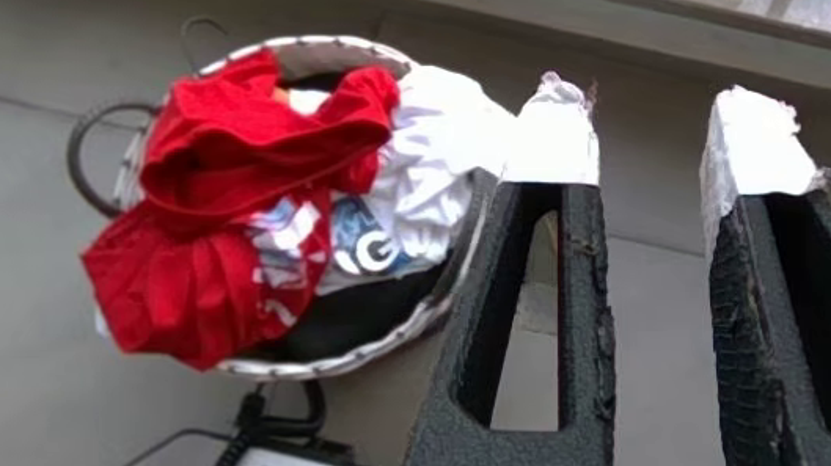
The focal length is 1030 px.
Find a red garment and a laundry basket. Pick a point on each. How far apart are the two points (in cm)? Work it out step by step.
Red garment: pixel (250, 160), depth ~ 100.0 cm
Laundry basket: pixel (319, 55), depth ~ 109.9 cm
Difference in the image plane ~ 12.0 cm
Depth difference = 109.9 - 100.0 = 9.9 cm
Total distance = sqrt(difference in the image plane**2 + depth difference**2) = sqrt(12.0**2 + 9.9**2) = 15.6 cm
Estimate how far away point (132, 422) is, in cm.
133.0
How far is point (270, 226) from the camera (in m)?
0.991
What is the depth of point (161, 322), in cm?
97.6
